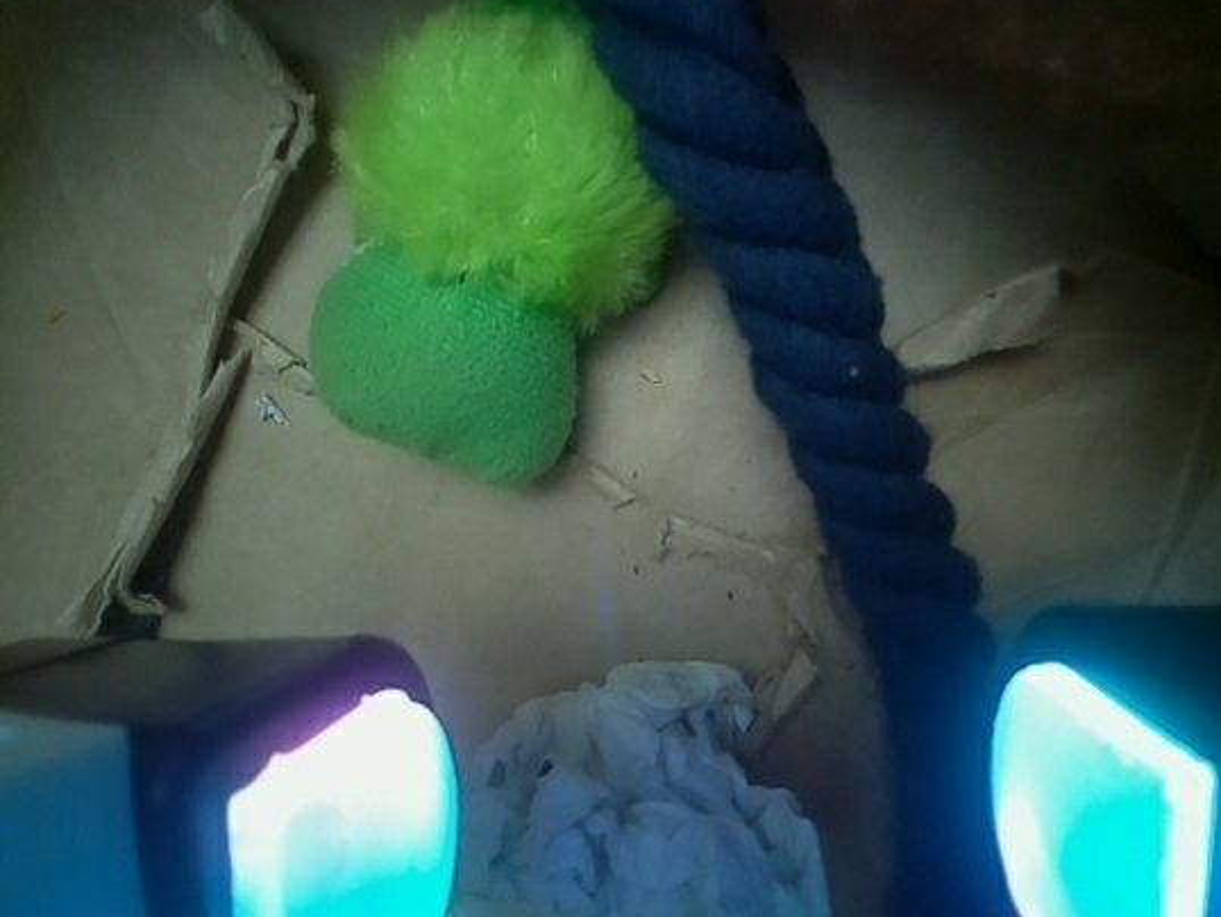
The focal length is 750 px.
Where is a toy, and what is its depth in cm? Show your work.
Pixel: (511, 221)
Opposite edges: (407, 447), (572, 5)
Span in the image = √((572 - 407)² + (447 - 5)²) = 472 px
Physical span ≈ 5.7 cm
Distance from the camera = focal length × physical span / span in the image = 750 × 5.7 / 472 = 9.1 cm
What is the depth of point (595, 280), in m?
0.096
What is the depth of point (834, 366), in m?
0.083
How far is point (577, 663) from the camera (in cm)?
12.1
